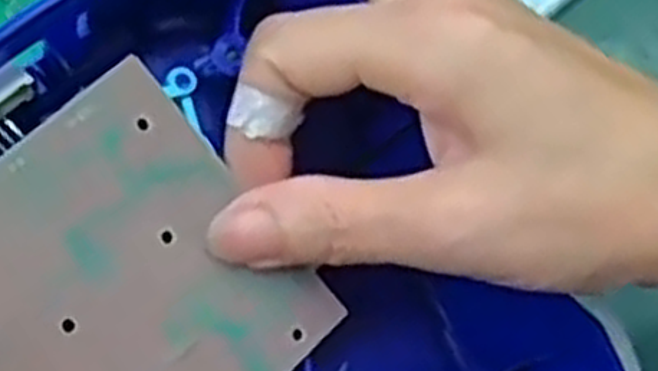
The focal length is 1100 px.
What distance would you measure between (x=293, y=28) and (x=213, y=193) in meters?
0.043

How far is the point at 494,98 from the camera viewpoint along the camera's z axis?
9.03 inches

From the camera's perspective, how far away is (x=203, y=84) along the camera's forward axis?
0.270m

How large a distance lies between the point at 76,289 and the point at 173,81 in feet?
0.196

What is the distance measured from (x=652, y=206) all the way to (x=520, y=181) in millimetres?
26

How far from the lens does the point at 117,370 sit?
0.238 meters

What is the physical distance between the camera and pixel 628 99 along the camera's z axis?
0.760 feet

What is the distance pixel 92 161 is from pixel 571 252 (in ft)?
0.344

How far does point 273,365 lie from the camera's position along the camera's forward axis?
0.255m

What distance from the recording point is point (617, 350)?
265mm

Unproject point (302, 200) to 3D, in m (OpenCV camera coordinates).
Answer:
(-0.006, 0.003, 0.246)

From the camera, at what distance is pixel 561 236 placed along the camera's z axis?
22.2 centimetres

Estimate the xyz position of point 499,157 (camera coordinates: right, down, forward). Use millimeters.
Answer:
(35, -6, 229)

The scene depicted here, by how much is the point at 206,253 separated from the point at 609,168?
9.1 centimetres

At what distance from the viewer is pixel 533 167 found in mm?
225

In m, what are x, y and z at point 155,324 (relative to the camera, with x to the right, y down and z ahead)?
(-0.039, 0.031, 0.244)

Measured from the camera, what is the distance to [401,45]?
23.5cm

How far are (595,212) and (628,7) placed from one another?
0.246 meters
